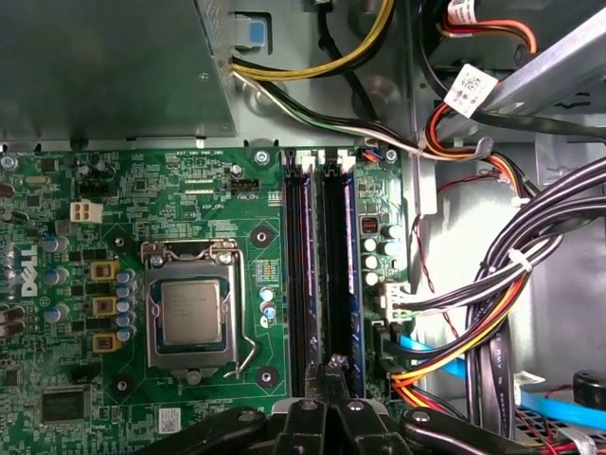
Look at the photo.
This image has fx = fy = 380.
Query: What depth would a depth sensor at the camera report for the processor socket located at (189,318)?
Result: about 19.4 cm
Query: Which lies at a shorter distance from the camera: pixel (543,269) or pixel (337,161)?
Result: pixel (337,161)
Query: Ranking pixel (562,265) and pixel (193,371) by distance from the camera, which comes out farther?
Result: pixel (562,265)
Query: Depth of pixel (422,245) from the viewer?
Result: about 22.6 cm
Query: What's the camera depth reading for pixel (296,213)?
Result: about 20.3 cm
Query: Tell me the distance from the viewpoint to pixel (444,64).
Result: about 21.9 cm
